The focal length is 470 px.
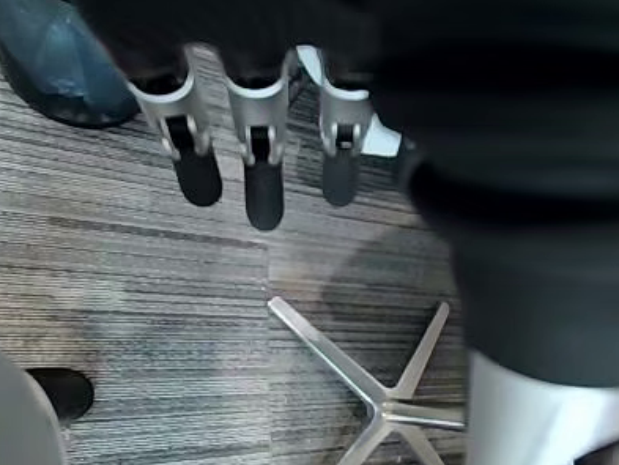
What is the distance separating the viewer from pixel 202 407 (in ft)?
1.946

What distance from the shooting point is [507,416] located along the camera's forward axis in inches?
2.57

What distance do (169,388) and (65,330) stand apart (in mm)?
139

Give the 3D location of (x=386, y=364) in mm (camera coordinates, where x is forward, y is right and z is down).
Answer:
(742, 124, 212)

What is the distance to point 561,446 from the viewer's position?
6.3 centimetres

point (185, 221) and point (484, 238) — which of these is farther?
point (185, 221)

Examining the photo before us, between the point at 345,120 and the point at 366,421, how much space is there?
63.2cm

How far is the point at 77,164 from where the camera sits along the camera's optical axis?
0.604 m

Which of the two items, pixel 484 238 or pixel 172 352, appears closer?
pixel 484 238

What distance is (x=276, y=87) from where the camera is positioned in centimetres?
13.6

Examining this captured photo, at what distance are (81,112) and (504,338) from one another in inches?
24.46

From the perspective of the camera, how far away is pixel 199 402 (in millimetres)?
593

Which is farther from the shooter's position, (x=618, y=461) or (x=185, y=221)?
(x=185, y=221)

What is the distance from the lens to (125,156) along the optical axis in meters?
0.636

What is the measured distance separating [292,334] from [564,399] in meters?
0.635

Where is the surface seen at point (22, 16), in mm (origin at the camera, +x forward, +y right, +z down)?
(472, -261, -193)

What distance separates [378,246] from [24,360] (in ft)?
1.726

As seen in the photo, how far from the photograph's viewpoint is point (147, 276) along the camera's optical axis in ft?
1.987

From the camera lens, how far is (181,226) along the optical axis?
64.7 centimetres

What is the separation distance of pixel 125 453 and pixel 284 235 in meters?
0.361

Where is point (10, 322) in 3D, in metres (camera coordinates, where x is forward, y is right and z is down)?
(0.520, -0.329, 0.099)
